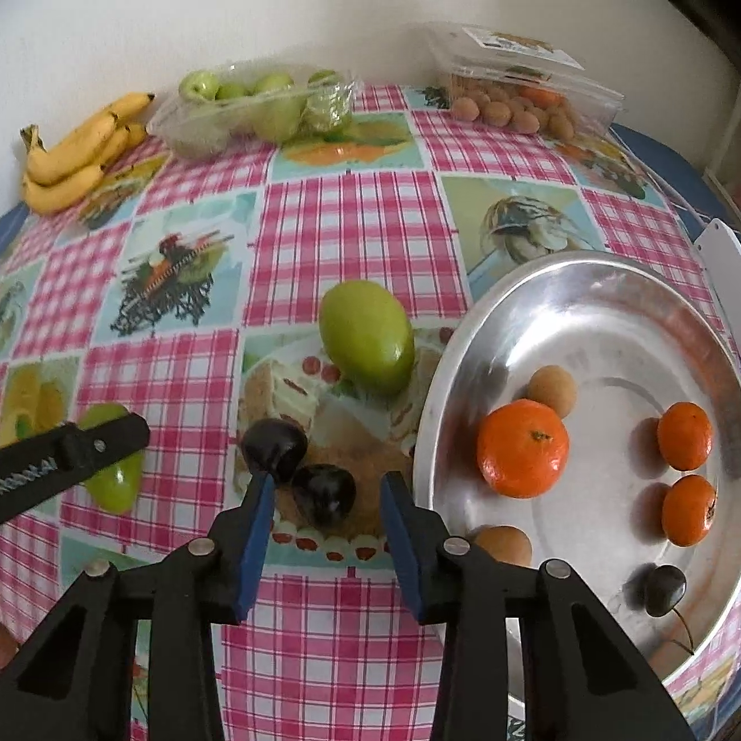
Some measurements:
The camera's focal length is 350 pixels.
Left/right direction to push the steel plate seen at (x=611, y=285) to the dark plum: left.
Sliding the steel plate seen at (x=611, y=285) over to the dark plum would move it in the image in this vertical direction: down.
